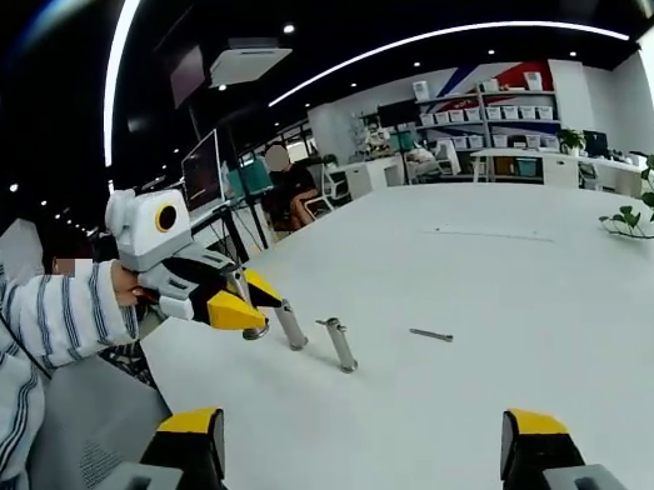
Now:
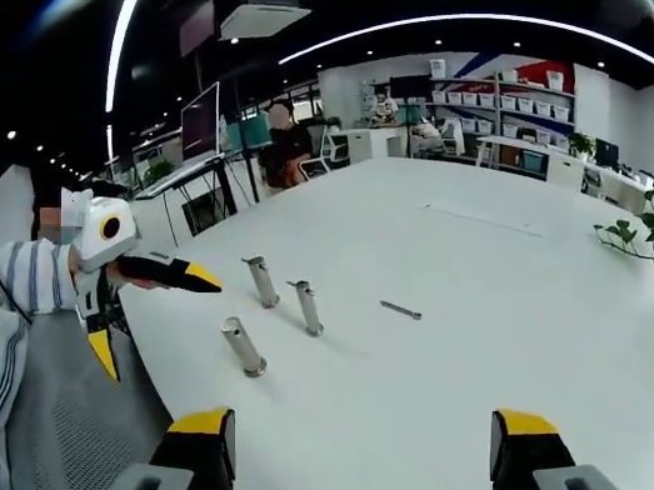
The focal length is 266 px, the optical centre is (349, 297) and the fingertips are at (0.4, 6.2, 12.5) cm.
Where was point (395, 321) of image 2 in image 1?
[427, 347]
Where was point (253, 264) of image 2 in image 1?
[278, 307]
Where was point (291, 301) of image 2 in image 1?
[322, 340]
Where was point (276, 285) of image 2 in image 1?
[303, 326]
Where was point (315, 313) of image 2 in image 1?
[348, 349]
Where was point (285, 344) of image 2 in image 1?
[320, 383]
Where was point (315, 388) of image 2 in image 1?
[356, 422]
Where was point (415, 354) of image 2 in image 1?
[451, 376]
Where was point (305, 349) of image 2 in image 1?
[341, 385]
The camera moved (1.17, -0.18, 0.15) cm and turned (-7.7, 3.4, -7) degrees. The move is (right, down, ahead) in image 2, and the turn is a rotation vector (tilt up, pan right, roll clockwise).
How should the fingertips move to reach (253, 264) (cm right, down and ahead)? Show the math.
Same point in image 1: (278, 307)
Lens distortion: small
Corrected for the turn = (278, 307) rotated by (7.7, -3.4, 7) degrees = (262, 261)
Disparity in x = 262 − 253 = 9 px, too small to triangulate
Depth ≈ 28.8 cm
Right of the camera ≈ -11.0 cm
Down from the camera ≈ -3.7 cm
Offset = (right, down, depth) − fingertips = (-11.0, -3.7, 28.8) − (0.4, 6.2, 12.5) = (-11.4, -9.9, 16.3) cm
Between the fingers? no
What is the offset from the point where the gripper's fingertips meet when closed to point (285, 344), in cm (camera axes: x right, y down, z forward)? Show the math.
Same point in image 1: (320, 383)
Lens distortion: small
Corrected for the turn = (320, 383) rotated by (7.7, -3.4, 7) degrees = (297, 341)
Disparity in x = 297 − 285 = 12 px
Pixels from centre = 297 − 349 = -52 px
Depth = (focal length × move right − pixels from centre × move ahead) / disparity = (266 × 1.17 − (-52) × 0.15) / 12 = (311.22 − (-7.8)) / 12 = 319.02 / 12 = 26.6 cm
Right of the camera ≈ -6.6 cm
Down from the camera ≈ 4.9 cm
Offset = (right, down, depth) − fingertips = (-6.6, 4.9, 26.6) − (0.4, 6.2, 12.5) = (-7.0, -1.3, 14.1) cm
Between the fingers? no
